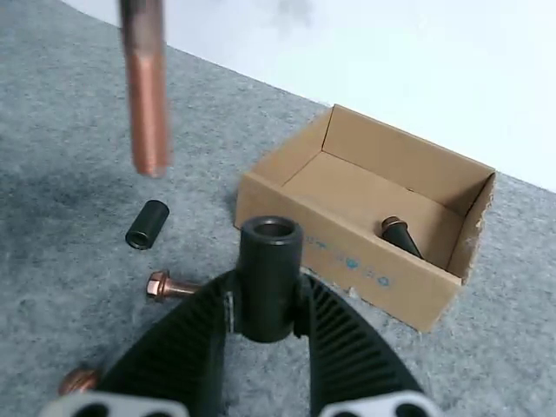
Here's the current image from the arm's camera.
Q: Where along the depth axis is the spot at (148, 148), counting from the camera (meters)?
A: ~0.095 m
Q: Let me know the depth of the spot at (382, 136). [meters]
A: ~0.353 m
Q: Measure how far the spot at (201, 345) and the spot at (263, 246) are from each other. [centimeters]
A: ~3.4 cm
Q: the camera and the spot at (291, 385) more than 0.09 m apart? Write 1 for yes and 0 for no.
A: 1
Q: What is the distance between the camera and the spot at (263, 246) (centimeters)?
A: ~11.5 cm
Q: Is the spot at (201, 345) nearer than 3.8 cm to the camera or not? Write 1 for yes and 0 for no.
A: 0
